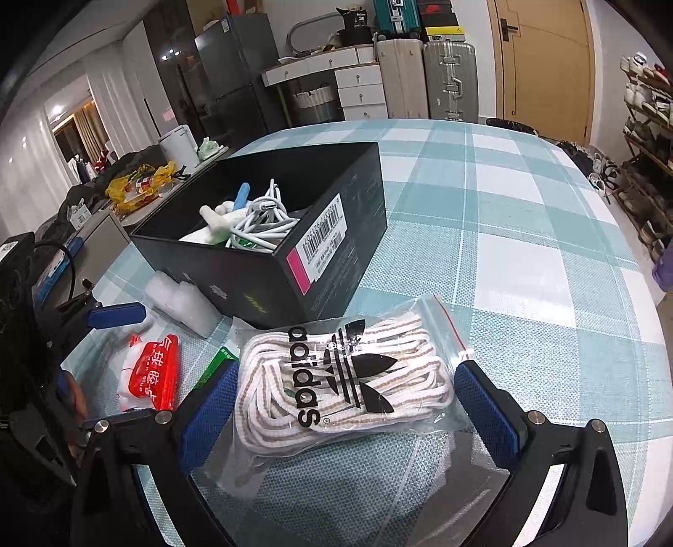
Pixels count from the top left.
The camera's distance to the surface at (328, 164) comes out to 0.177 m.
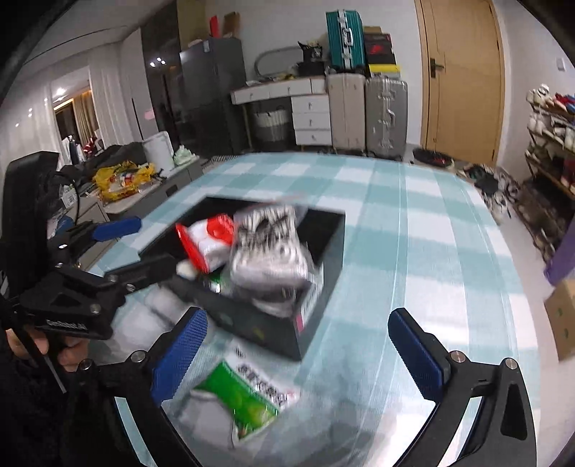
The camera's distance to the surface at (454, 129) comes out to 1.567 m.
